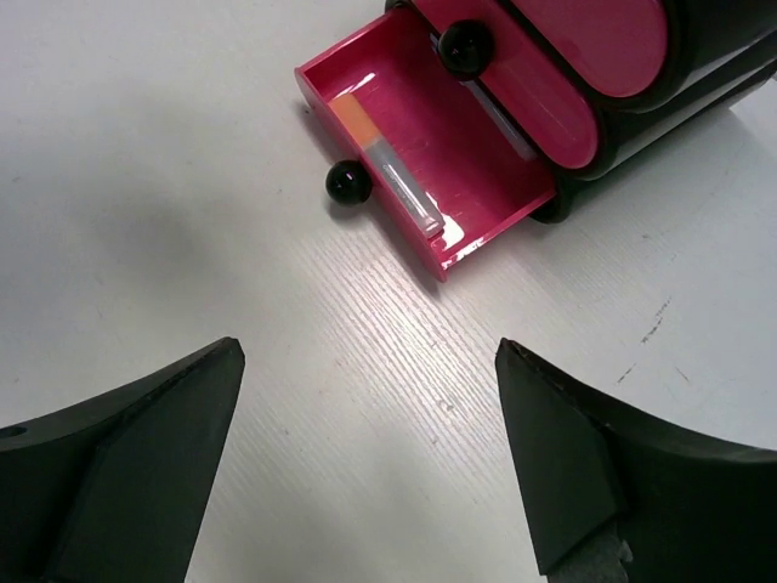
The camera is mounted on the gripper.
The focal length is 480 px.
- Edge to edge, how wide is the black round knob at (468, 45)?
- About 1.1 inches.
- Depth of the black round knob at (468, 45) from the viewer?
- The camera is 9.8 inches from the black round knob at (468, 45).
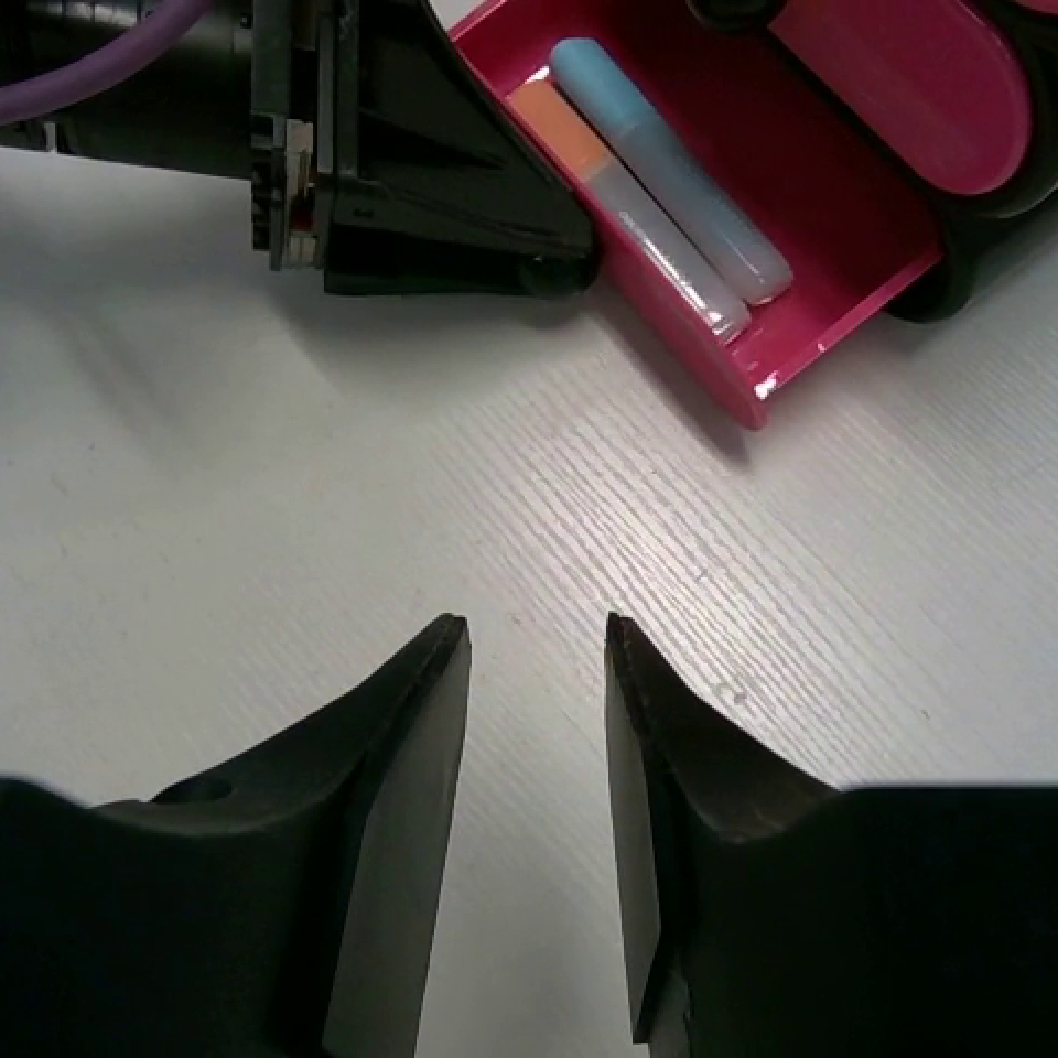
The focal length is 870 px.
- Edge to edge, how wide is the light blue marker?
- About 0.7 inches.
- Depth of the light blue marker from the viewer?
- The camera is 11.6 inches from the light blue marker.
